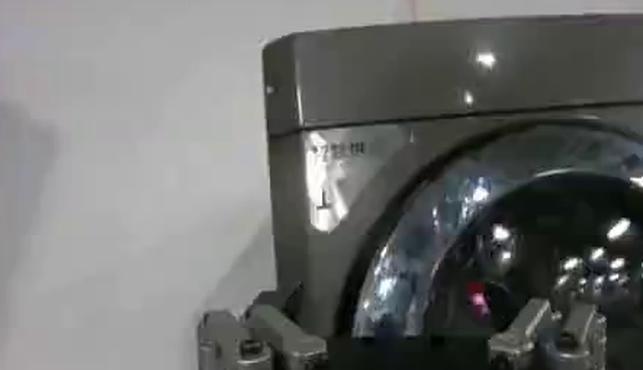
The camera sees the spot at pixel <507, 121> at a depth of 58 centimeters.
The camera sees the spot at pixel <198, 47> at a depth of 147 centimeters.
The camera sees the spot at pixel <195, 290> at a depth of 127 centimeters.
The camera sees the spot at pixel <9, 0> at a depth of 150 centimeters.
